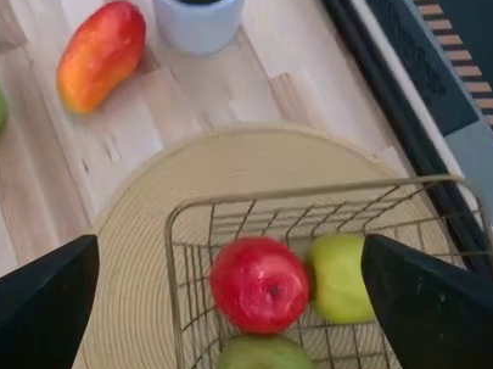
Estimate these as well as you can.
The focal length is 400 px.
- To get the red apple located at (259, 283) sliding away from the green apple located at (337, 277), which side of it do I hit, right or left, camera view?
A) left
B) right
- B
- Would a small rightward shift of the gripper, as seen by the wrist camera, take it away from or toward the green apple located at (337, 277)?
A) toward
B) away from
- A
